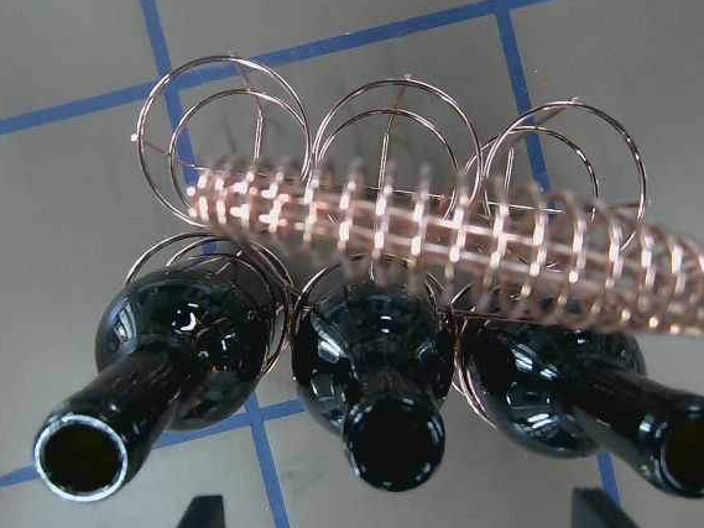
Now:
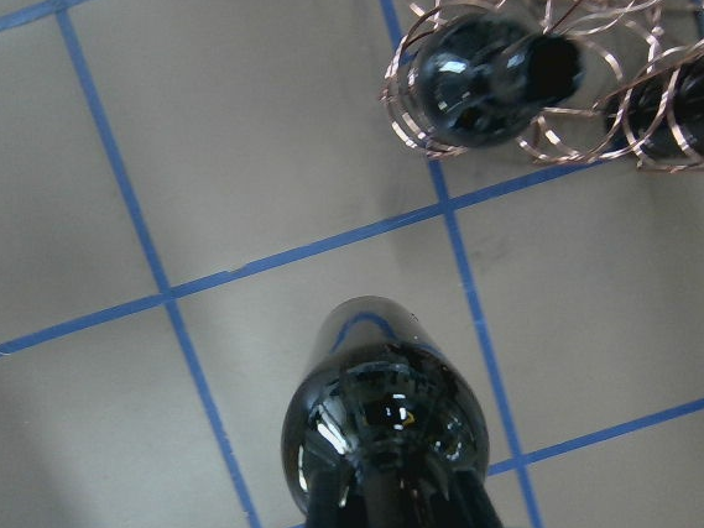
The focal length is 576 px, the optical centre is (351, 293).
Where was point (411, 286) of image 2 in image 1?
hidden
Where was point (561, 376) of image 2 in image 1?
out of view
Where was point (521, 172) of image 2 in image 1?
hidden
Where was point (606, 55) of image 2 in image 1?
hidden
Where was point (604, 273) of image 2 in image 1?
[440, 505]
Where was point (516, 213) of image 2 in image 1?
hidden
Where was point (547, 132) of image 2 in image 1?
hidden
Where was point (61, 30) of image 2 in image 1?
out of view
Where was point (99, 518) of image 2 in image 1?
out of view
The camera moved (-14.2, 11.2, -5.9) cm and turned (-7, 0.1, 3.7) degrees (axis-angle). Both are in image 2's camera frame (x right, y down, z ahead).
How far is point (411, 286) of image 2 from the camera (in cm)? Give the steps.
In image 1: hidden, so can't triangulate
Depth by eye ≈ 48.1 cm
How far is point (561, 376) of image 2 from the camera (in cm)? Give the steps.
In image 1: out of view, so can't triangulate
Depth by eye ≈ 49.9 cm
